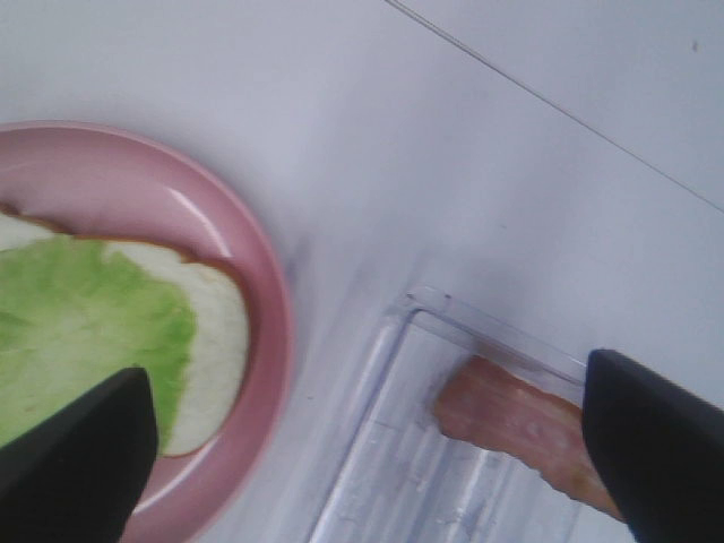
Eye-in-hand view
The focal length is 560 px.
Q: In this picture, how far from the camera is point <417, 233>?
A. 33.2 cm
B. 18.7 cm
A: A
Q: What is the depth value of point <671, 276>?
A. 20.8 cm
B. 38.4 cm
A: B
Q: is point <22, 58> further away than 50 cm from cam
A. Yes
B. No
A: B
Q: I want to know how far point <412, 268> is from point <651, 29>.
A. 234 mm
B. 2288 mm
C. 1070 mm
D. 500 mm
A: A
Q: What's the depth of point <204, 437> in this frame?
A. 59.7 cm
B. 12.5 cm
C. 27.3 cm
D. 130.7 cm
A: C
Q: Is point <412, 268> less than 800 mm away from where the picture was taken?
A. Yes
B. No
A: A
